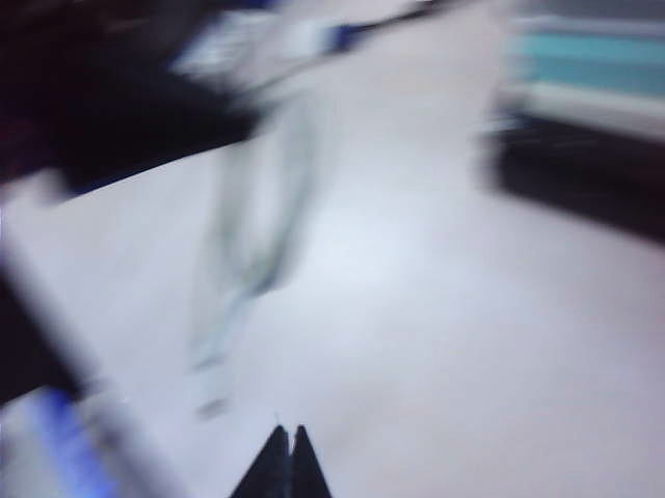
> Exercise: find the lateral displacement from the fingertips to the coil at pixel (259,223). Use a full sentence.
The side offset from the fingertips to the coil at pixel (259,223) works out to 7.6 cm left.
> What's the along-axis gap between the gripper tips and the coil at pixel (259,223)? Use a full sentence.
The axial distance from the jaws to the coil at pixel (259,223) is 34.1 cm.
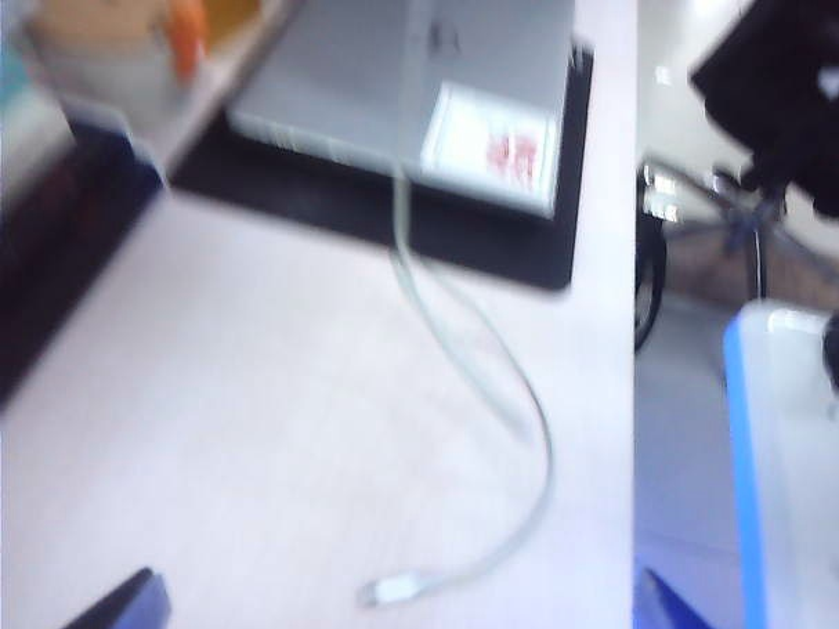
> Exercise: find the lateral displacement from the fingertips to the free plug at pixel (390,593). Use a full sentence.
The side offset from the fingertips to the free plug at pixel (390,593) works out to 2.1 cm left.
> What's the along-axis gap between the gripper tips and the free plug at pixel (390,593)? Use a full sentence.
The axial distance from the jaws to the free plug at pixel (390,593) is 13.1 cm.
